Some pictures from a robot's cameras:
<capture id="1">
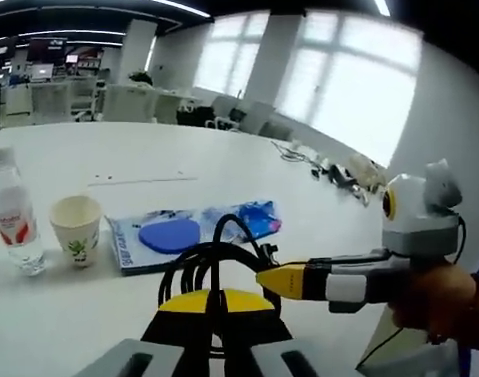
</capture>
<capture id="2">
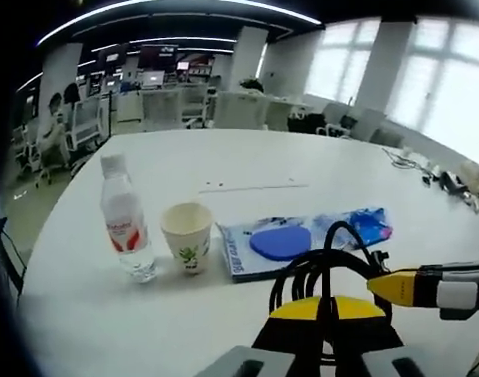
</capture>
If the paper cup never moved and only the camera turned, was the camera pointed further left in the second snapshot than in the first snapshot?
yes
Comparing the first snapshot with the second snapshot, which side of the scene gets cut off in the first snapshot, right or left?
left
